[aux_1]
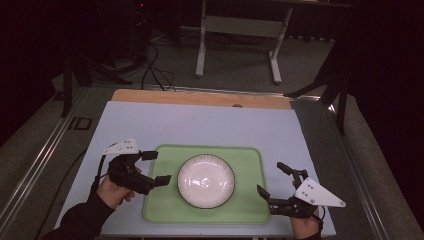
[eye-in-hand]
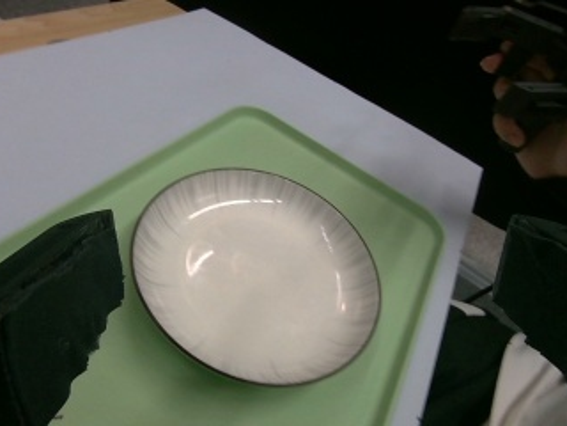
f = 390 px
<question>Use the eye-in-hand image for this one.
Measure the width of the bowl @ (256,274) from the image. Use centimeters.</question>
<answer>Roughly 17.7 centimeters.</answer>
